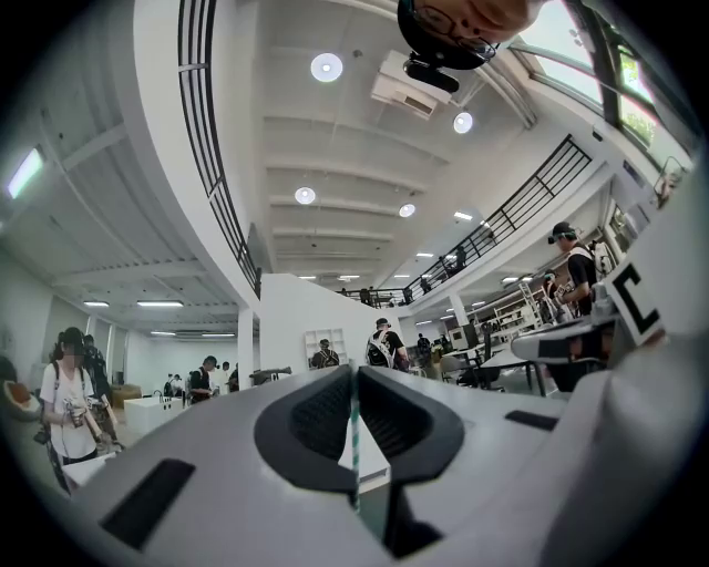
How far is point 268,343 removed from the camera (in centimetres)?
389.8

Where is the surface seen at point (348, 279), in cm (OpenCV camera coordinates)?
(-34.4, -19.2, 1082.0)

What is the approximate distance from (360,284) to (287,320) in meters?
7.405

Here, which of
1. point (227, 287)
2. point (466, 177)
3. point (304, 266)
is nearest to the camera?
point (227, 287)

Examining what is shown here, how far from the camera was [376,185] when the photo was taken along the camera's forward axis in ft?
19.081

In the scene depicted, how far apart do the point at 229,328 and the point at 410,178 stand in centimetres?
864.2

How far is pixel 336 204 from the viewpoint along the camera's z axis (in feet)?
20.187

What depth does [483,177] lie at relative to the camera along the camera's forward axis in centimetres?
417.6

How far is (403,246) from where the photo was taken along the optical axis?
27.400 ft

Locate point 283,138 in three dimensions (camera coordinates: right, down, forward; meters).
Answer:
(-1.995, -4.070, 3.657)

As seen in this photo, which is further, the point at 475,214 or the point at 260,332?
the point at 475,214

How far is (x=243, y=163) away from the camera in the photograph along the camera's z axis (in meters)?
2.822

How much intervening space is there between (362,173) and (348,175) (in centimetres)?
55.8

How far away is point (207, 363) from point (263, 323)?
74.77 inches

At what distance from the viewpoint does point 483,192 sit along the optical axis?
4367mm

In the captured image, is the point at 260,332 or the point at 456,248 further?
the point at 456,248

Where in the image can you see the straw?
(355,443)

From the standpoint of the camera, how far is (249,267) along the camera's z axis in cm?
415.3
